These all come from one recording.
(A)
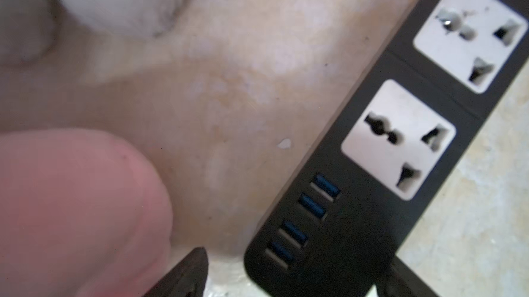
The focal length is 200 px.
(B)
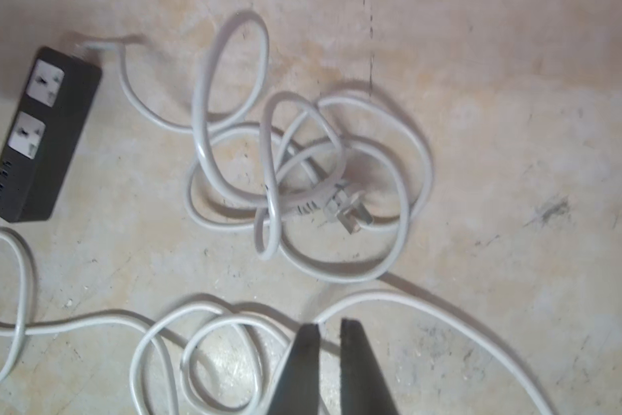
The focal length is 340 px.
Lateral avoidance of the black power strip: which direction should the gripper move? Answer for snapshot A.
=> left
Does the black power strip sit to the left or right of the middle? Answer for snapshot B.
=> left
